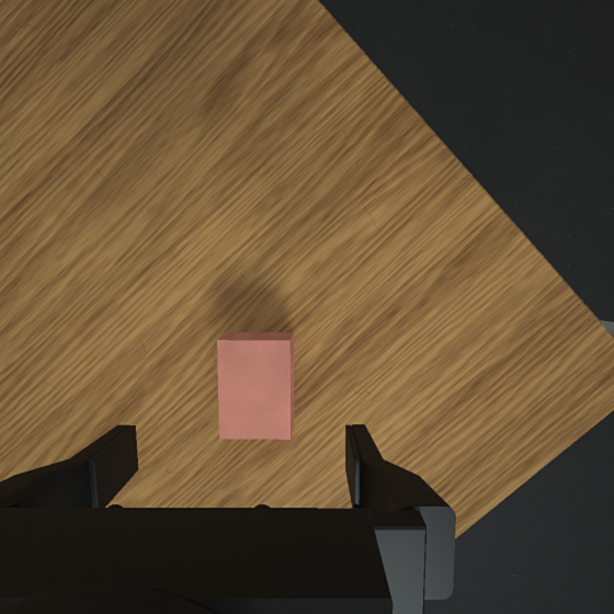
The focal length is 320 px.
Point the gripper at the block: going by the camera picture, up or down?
Move up in the image.
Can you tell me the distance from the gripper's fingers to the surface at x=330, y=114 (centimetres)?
I estimate 18.2 centimetres.
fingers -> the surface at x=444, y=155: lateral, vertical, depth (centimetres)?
10.5 centimetres right, 13.8 centimetres up and 7.1 centimetres forward to reach the surface at x=444, y=155.
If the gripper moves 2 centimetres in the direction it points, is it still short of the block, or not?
yes
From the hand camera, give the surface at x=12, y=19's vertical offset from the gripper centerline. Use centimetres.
Around 21.7 centimetres up, I think.
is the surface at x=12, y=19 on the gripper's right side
no
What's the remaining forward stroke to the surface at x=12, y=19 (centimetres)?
7.8 centimetres or so.
